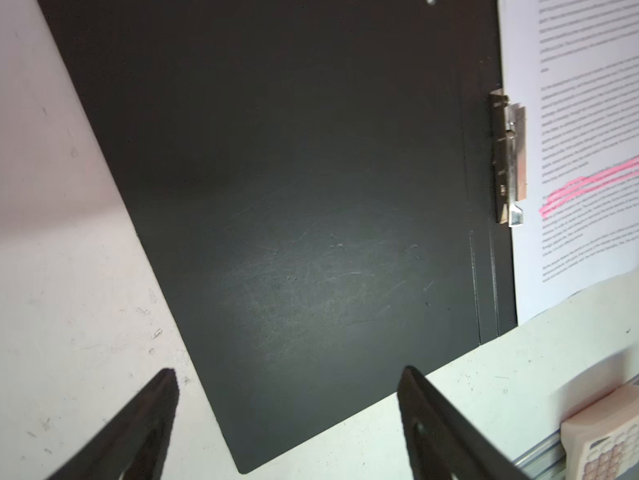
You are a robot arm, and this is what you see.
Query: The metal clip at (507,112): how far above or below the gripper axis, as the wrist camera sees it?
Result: 7.1 centimetres up
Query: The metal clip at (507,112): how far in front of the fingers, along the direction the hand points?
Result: 15.9 centimetres
